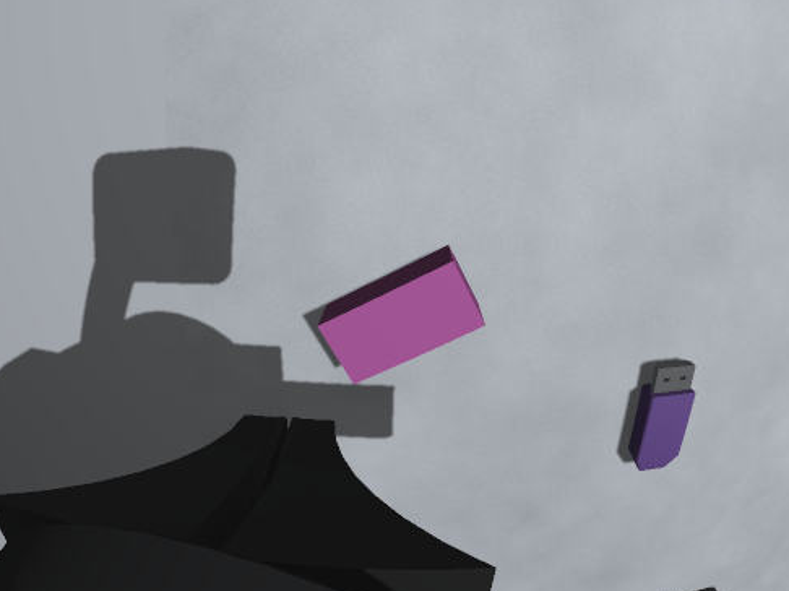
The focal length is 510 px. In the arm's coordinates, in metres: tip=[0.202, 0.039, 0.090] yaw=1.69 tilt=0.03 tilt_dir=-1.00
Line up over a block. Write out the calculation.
Block: at (401, 315)
Where the gripper would land: (326, 339)
Error right in the image ≈ 0.022 m
Error up in the image ≈ 0.015 m
Image right, in the arm's axes = (cos(yaw), sin(yaw)) = (cos(1.69), sin(1.69)) = (-0.119, 0.993)
Image up, in the arm's axes = (-sin(yaw), cos(yaw)) = (-0.993, -0.119)
Move = error right × image right + error up × image up = 0.022 × (-0.119, 0.993) + 0.015 × (-0.993, -0.119) = (-0.018, 0.020) m
New position = tip + move = (0.202, 0.039) + (-0.018, 0.020) = (0.184, 0.059) m
Distance to move = √((-0.018)² + 0.020²) = 0.027 m
Lined up to begin with (within 0.02 m)? 0.027 ≥ 0.02, so no
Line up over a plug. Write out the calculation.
Plug: at (663, 414)
Where the gripper would land: (326, 339)
Error right in the image ≈ 0.106 m
Error up in the image ≈ -0.022 m
Image right, in the arm's axes = (cos(yaw), sin(yaw)) = (cos(1.69), sin(1.69)) = (-0.119, 0.993)
Image up, in the arm's axes = (-sin(yaw), cos(yaw)) = (-0.993, -0.119)
Move = error right × image right + error up × image up = 0.106 × (-0.119, 0.993) + (-0.022) × (-0.993, -0.119) = (0.009, 0.108) m
New position = tip + move = (0.202, 0.039) + (0.009, 0.108) = (0.211, 0.147) m
Distance to move = √(0.009² + 0.108²) = 0.108 m
Lined up to begin with (within 0.02 m)? 0.108 ≥ 0.02, so no
